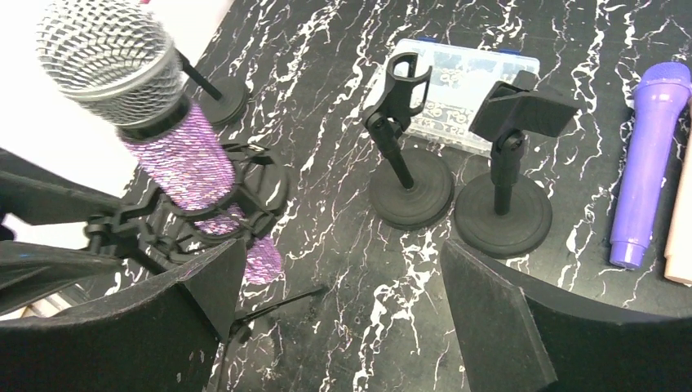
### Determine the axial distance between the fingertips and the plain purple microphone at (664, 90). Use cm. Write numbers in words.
Twenty-five centimetres

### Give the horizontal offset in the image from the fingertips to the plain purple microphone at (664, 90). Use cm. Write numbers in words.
Right thirty-five centimetres

